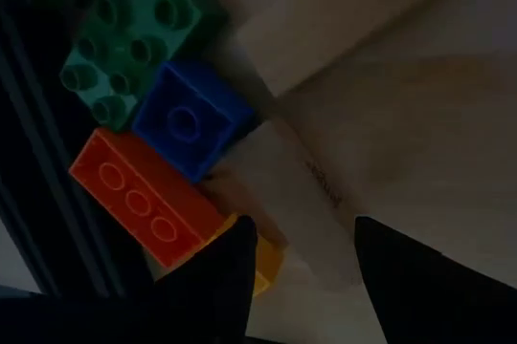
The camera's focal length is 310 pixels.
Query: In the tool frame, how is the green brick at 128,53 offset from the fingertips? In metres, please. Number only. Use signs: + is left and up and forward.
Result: 0.062, 0.059, 0.017
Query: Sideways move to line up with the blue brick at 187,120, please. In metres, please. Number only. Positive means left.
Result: 0.044
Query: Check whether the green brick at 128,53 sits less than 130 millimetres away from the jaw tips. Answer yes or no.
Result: Yes
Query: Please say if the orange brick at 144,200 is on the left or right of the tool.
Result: left
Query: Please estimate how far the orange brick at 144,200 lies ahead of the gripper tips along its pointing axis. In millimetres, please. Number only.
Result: 25
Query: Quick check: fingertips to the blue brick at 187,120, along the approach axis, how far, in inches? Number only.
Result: 0.7
